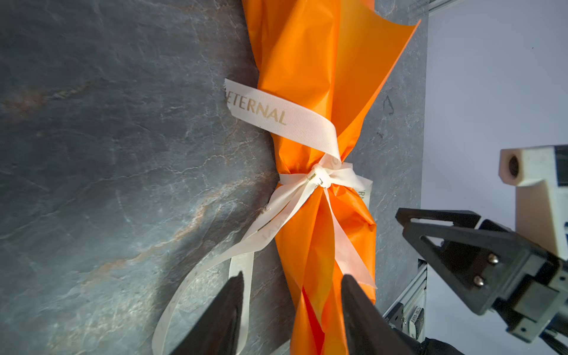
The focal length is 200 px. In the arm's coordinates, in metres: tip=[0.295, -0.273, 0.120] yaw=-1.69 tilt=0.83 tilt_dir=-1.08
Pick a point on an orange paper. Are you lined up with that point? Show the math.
Orange paper: at (328, 49)
Going straight down, the gripper lands at: (203, 236)
Error right in the image: about 0.057 m
Error up in the image: about 0.132 m
Image right, in the arm's axes = (cos(yaw), sin(yaw)) = (cos(-1.69), sin(-1.69)) = (-0.119, -0.993)
Image up, in the arm's axes = (-sin(yaw), cos(yaw)) = (0.993, -0.119)
Move = error right * image right + error up * image up = 0.057 * (-0.119, -0.993) + 0.132 * (0.993, -0.119) = (0.124, -0.072) m
New position = tip + move = (0.295, -0.273) + (0.124, -0.072) = (0.419, -0.345) m
Distance to move = sqrt(0.124^2 + (-0.072)^2) = 0.143 m
Lined up (within 0.02 m)? 0.143 >= 0.02, so no
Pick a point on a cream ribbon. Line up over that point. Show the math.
Cream ribbon: at (316, 135)
Going straight down, the gripper lands at: (203, 236)
Error right in the image: about 0.060 m
Error up in the image: about 0.078 m
Image right, in the arm's axes = (cos(yaw), sin(yaw)) = (cos(-1.69), sin(-1.69)) = (-0.119, -0.993)
Image up, in the arm's axes = (-sin(yaw), cos(yaw)) = (0.993, -0.119)
Move = error right * image right + error up * image up = 0.060 * (-0.119, -0.993) + 0.078 * (0.993, -0.119) = (0.070, -0.069) m
New position = tip + move = (0.295, -0.273) + (0.070, -0.069) = (0.365, -0.342) m
Distance to move = sqrt(0.070^2 + (-0.069)^2) = 0.098 m
Already lined up (within 0.02 m)? 0.098 >= 0.02, so no
